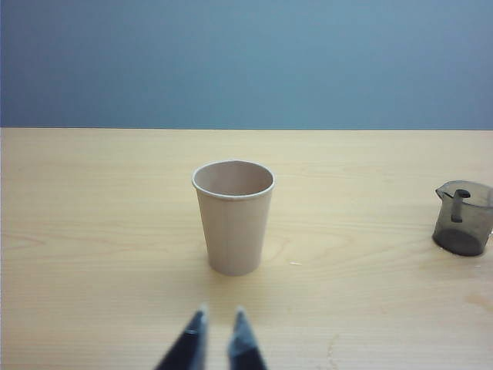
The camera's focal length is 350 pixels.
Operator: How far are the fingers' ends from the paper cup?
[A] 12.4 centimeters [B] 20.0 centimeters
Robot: B
